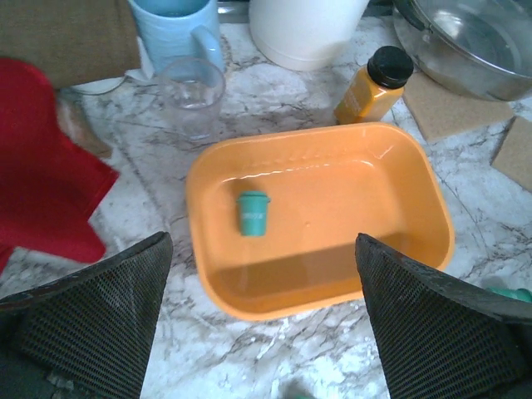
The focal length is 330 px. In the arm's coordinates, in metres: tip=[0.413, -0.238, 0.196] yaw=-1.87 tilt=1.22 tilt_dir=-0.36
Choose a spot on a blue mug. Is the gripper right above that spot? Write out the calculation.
Blue mug: at (176, 28)
Going straight down, the gripper lands at: (228, 279)
Gap right in the image ≈ -0.065 m
Gap up in the image ≈ 0.232 m
Image right, in the arm's axes = (cos(yaw), sin(yaw)) = (cos(-1.87), sin(-1.87)) = (-0.295, -0.956)
Image up, in the arm's axes = (-sin(yaw), cos(yaw)) = (0.956, -0.295)
Move = gap right × image right + gap up × image up = -0.065 × (-0.295, -0.956) + 0.232 × (0.956, -0.295) = (0.241, -0.006) m
Goal = tip + move = (0.413, -0.238) + (0.241, -0.006) = (0.654, -0.244) m
Distance to move = √(0.241² + (-0.006)²) = 0.241 m
Lined up (within 0.02 m)? 0.241 ≥ 0.02, so no
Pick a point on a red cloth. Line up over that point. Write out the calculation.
Red cloth: at (54, 183)
Going straight down, the gripper lands at: (228, 279)
Gap right in the image ≈ -0.169 m
Gap up in the image ≈ 0.084 m
Image right, in the arm's axes = (cos(yaw), sin(yaw)) = (cos(-1.87), sin(-1.87)) = (-0.295, -0.956)
Image up, in the arm's axes = (-sin(yaw), cos(yaw)) = (0.956, -0.295)
Move = gap right × image right + gap up × image up = -0.169 × (-0.295, -0.956) + 0.084 × (0.956, -0.295) = (0.130, 0.137) m
Goal = tip + move = (0.413, -0.238) + (0.130, 0.137) = (0.543, -0.101) m
Distance to move = √(0.130² + 0.137²) = 0.189 m
Already lined up (within 0.02 m)? 0.189 ≥ 0.02, so no
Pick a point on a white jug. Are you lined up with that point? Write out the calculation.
White jug: at (302, 35)
Going straight down, the gripper lands at: (228, 279)
Gap right in the image ≈ 0.069 m
Gap up in the image ≈ 0.265 m
Image right, in the arm's axes = (cos(yaw), sin(yaw)) = (cos(-1.87), sin(-1.87)) = (-0.295, -0.956)
Image up, in the arm's axes = (-sin(yaw), cos(yaw)) = (0.956, -0.295)
Move = gap right × image right + gap up × image up = 0.069 × (-0.295, -0.956) + 0.265 × (0.956, -0.295) = (0.233, -0.144) m
Goal = tip + move = (0.413, -0.238) + (0.233, -0.144) = (0.646, -0.382) m
Distance to move = √(0.233² + (-0.144)²) = 0.274 m
Lined up (within 0.02 m)? 0.274 ≥ 0.02, so no
